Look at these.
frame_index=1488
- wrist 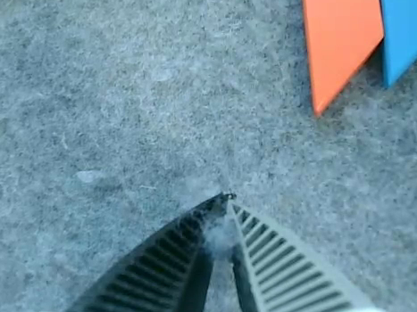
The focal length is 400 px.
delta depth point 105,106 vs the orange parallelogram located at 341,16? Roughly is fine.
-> 0.03 m
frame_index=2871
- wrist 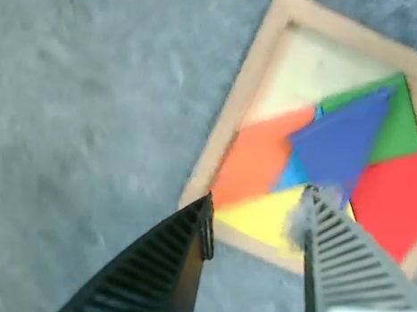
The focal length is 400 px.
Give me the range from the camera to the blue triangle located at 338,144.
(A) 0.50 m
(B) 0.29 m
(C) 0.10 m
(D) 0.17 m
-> D
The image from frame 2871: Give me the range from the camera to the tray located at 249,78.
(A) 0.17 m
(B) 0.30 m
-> A
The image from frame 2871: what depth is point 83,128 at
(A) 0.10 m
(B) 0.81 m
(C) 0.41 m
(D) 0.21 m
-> D
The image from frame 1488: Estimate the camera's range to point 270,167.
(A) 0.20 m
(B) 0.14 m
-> B
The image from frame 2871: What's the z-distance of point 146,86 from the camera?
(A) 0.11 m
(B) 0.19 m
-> B
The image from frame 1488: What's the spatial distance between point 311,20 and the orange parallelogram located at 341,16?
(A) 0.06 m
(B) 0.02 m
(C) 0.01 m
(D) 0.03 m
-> C
